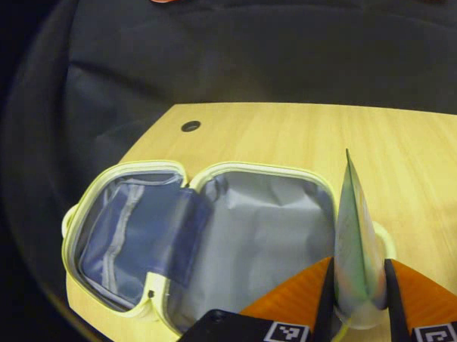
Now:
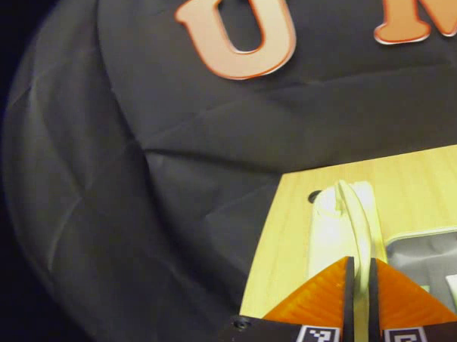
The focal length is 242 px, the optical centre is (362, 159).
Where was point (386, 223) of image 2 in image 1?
[237, 166]
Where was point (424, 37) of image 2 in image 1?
out of view
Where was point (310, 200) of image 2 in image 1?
[183, 130]
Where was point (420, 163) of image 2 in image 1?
[305, 116]
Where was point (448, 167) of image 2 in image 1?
[333, 125]
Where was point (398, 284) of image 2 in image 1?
on the gripper
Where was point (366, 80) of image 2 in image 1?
[268, 14]
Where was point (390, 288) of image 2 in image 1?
on the gripper
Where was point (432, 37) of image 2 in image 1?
out of view
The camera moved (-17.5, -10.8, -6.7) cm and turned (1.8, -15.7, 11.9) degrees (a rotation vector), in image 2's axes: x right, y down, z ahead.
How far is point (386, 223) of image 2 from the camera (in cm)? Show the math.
Match in image 1: (237, 166)
Lens distortion: too large to triangulate
Depth by eye: about 57.0 cm
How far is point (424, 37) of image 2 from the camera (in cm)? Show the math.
Match in image 1: out of view, so can't triangulate
Depth by eye: about 48.6 cm
